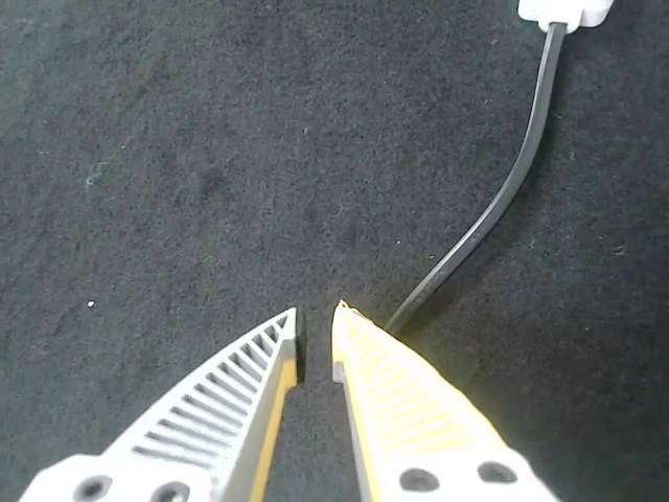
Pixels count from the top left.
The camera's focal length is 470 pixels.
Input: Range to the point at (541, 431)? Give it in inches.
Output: 5 inches
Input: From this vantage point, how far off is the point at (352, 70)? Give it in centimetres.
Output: 18 centimetres
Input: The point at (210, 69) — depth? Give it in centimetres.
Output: 20 centimetres
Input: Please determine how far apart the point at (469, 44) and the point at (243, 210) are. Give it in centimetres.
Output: 10 centimetres
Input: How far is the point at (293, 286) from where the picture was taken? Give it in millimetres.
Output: 164 millimetres
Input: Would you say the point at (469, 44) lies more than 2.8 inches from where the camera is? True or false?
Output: true
